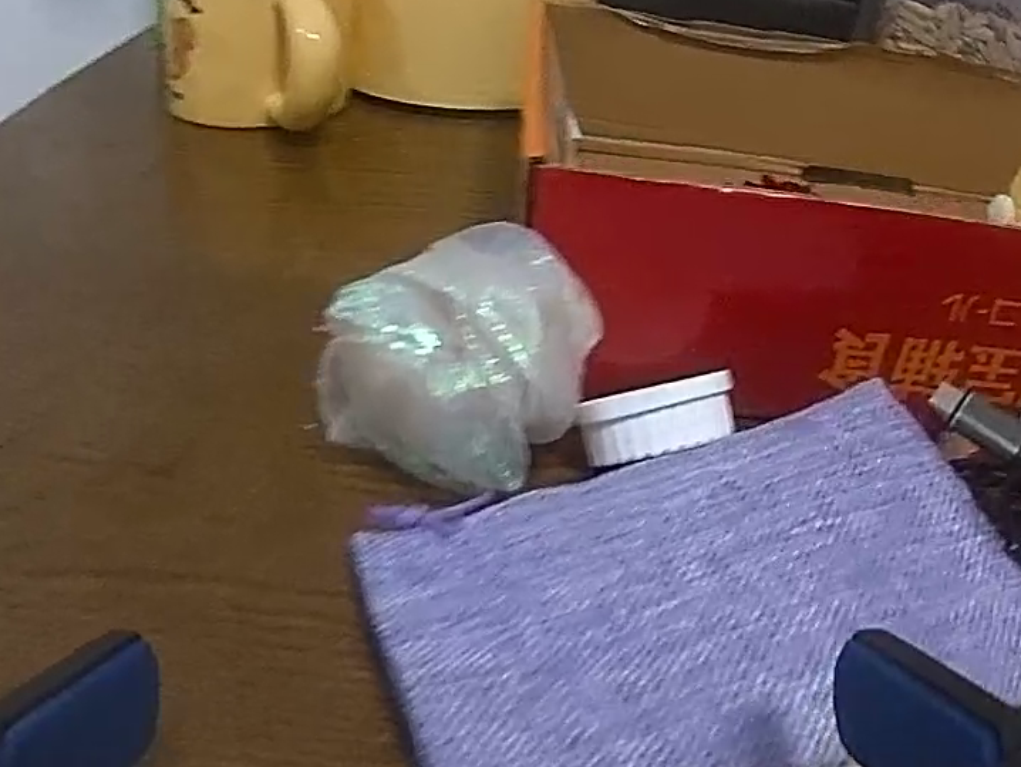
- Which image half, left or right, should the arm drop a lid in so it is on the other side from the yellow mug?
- Right.
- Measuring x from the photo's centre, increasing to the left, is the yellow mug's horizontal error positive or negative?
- Positive.
